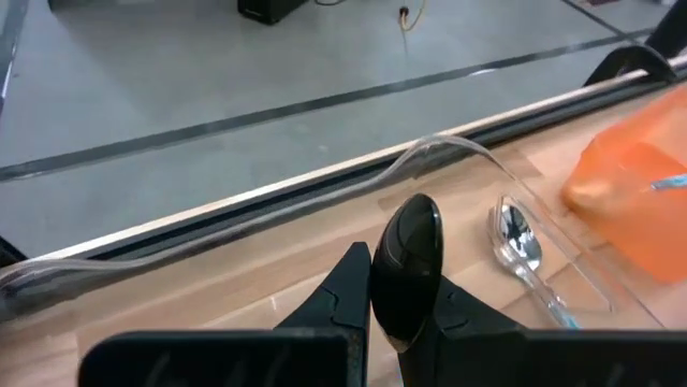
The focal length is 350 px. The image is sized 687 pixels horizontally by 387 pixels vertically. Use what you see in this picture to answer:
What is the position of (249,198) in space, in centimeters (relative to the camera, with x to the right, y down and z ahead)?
(-7.7, 0.1, 27.6)

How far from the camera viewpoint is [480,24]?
7.767ft

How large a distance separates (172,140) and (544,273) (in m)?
1.525

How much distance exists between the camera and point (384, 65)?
196.2 cm

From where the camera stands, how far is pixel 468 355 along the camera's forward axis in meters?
0.048

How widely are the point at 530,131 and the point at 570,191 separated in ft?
0.306

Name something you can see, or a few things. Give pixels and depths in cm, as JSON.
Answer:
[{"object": "dark-bowled spoon", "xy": [408, 253], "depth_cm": 7.9}]

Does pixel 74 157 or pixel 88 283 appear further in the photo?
pixel 74 157

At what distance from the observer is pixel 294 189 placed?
287 millimetres

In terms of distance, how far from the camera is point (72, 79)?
165.5 centimetres

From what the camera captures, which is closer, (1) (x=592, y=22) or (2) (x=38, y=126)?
(2) (x=38, y=126)

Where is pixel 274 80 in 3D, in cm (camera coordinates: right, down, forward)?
(-37.2, -59.9, 178.6)

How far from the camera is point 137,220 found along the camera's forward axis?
1216 millimetres

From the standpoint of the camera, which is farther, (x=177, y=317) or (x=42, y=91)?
(x=42, y=91)

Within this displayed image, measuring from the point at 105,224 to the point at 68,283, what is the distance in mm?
1166

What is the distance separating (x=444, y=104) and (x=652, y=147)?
58.06 inches

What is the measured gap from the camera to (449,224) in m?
0.297

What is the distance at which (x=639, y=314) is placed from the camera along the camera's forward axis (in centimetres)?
26.2
